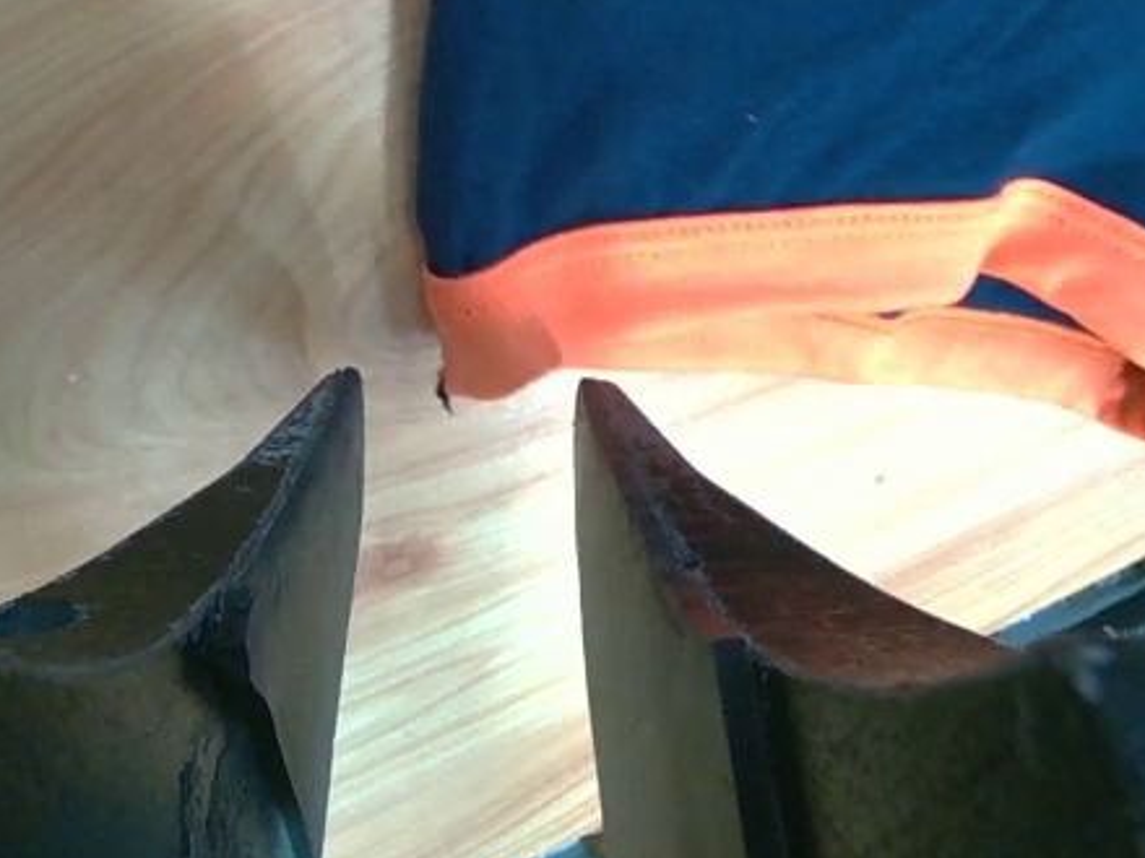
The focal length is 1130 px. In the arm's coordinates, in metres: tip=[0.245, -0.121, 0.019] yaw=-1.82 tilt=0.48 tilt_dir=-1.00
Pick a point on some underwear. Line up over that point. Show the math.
Underwear: at (997, 14)
Spot straight below the gripper: (463, 394)
Gap right in the picture ≈ 0.076 m
Gap up in the picture ≈ 0.045 m
Picture right, in the arm's axes = (cos(yaw), sin(yaw)) = (cos(-1.82), sin(-1.82)) = (-0.247, -0.969)
Picture up, in the arm's axes = (-sin(yaw), cos(yaw)) = (0.969, -0.247)
Move = gap right × picture right + gap up × picture up = 0.076 × (-0.247, -0.969) + 0.045 × (0.969, -0.247) = (0.025, -0.085) m
Goal = tip + move = (0.245, -0.121) + (0.025, -0.085) = (0.270, -0.206) m
Length of the move = √(0.025² + (-0.085)²) = 0.089 m
Lined up before moving (within 0.02 m)? 0.089 ≥ 0.02, so no
